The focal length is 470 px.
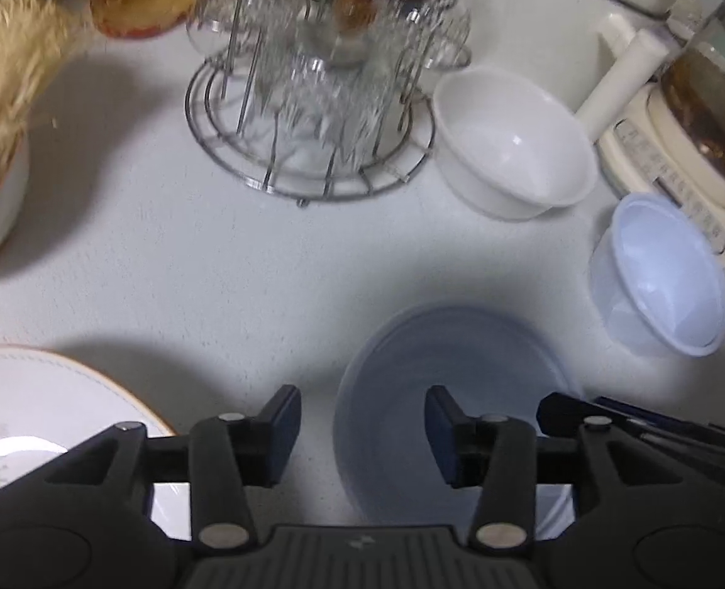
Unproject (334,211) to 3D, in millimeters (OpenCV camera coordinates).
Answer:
(-17, -49, 274)

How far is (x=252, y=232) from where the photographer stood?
256 mm

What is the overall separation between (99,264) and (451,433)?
0.678ft

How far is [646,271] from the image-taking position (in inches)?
12.54

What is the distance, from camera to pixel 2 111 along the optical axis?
0.525ft

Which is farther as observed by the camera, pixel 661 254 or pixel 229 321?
pixel 661 254

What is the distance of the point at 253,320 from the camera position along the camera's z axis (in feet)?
0.771

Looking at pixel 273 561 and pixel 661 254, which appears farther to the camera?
pixel 661 254

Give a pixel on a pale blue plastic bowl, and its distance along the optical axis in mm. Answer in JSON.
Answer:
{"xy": [661, 276], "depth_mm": 314}

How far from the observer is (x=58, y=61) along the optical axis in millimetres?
174

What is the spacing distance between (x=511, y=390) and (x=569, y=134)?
0.197 meters

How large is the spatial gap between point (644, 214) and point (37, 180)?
41.4 cm

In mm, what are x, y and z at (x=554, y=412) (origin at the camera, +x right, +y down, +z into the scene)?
(83, 51, 187)

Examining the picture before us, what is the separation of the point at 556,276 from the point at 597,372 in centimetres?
6.9

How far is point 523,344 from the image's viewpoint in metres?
0.211

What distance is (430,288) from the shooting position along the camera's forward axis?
267 mm

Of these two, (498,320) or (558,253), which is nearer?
(498,320)

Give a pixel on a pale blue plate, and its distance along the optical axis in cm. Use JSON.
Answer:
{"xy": [453, 358], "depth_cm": 21.7}

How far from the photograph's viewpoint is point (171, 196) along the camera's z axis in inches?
9.97

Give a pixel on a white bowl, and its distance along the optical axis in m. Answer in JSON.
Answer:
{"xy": [516, 144], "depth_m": 0.329}
